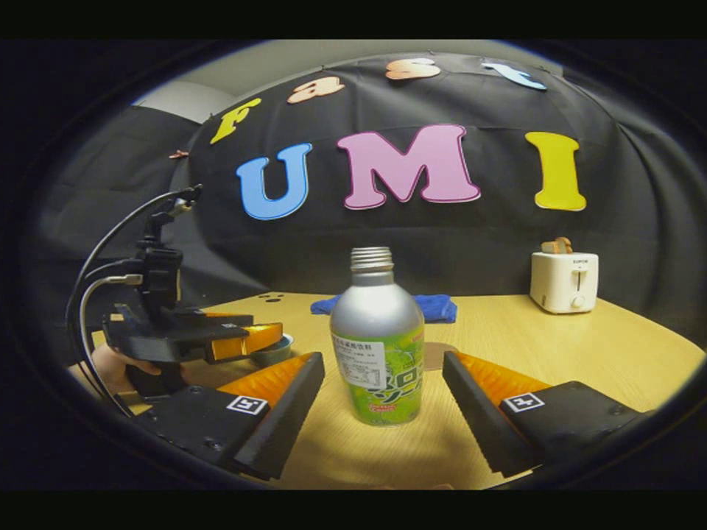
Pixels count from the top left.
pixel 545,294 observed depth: 349 millimeters
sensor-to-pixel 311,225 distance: 640 millimeters
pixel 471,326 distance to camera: 369 millimeters
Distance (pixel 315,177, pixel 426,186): 306 millimeters
